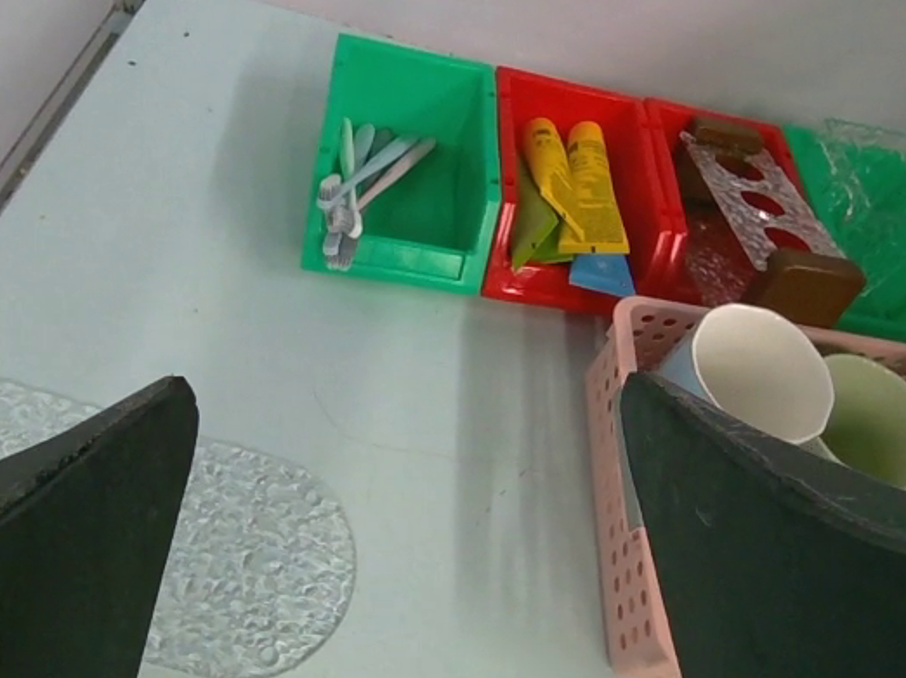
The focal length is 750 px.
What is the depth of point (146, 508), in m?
0.122
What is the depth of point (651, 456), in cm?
12.9
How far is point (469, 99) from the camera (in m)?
0.578
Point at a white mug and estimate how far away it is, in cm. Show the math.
Location: (747, 365)
Edge pixels: (693, 331), (830, 406)
Size in the image = √((830 - 693)² + (406 - 331)²) = 156 px
Real size ≈ 8.0 cm
Distance = focal length × real size / size in the image = 750 × 8.0 / 156 = 38.5 cm
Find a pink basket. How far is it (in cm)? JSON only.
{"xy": [649, 321], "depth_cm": 46.0}
